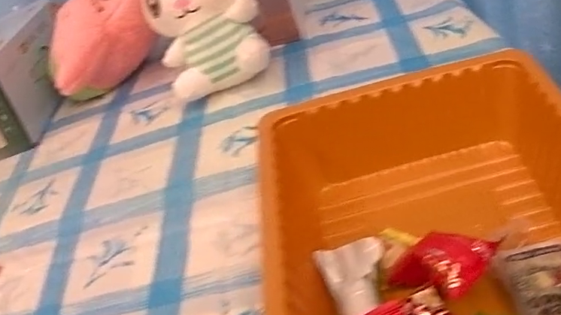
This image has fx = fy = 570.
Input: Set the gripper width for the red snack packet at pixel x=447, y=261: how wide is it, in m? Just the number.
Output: 0.033
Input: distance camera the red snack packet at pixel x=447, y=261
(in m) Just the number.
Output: 0.322
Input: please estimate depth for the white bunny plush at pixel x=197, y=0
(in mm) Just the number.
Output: 538
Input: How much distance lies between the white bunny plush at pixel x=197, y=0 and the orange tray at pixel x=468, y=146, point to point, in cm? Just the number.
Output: 31.4
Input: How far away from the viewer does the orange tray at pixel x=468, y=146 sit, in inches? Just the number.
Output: 17.2
